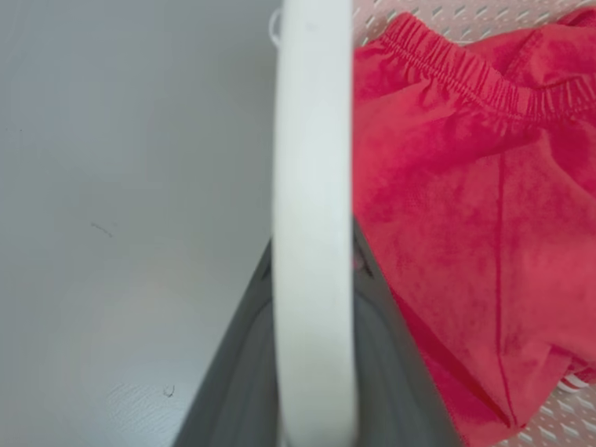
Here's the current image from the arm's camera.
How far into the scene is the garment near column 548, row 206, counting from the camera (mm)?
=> 126 mm
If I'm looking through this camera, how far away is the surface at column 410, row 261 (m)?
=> 0.136 m
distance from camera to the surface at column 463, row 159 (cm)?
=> 14.5 cm
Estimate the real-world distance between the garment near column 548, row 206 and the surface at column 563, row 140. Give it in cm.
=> 3.2 cm
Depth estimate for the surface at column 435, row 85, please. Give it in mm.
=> 149 mm
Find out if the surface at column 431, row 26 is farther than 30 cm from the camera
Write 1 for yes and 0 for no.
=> 0
